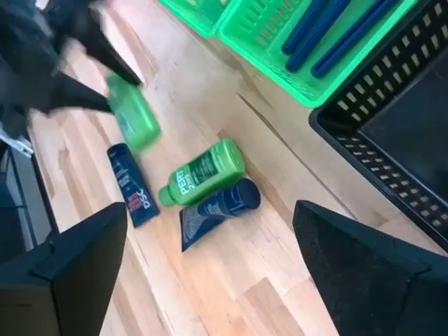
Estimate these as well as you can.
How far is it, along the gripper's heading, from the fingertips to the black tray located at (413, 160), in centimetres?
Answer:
~9.5 centimetres
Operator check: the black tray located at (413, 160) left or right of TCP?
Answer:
right
